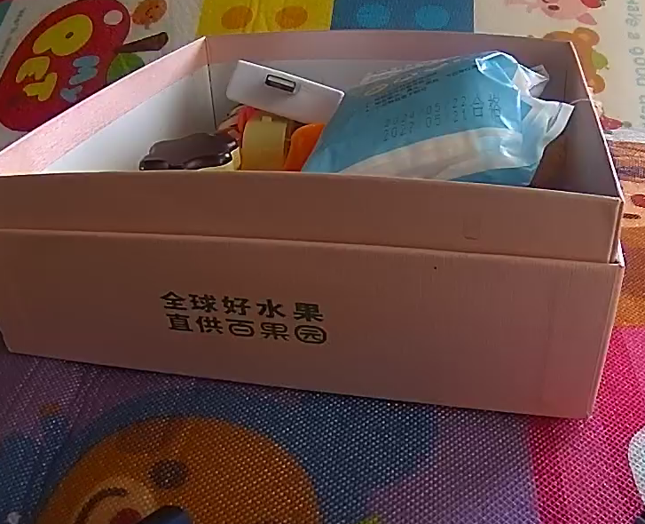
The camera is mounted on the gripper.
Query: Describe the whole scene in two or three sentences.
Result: An open pink box with dark Chinese lettering on its front sits on a colourful mat printed with cartoon pictures. Inside it are a blue and white plastic packet, a white item with a USB port, and a few small objects in brown, yellow and orange.
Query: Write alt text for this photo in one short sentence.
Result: An open pink box of assorted small items on a bright cartoon-patterned mat.
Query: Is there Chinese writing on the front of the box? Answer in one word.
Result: Yes
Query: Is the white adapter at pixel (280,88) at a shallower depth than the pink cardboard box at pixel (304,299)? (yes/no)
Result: no
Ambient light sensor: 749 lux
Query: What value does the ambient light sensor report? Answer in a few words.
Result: 749 lux
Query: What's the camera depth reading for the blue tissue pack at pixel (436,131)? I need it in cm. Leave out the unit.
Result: 18.9
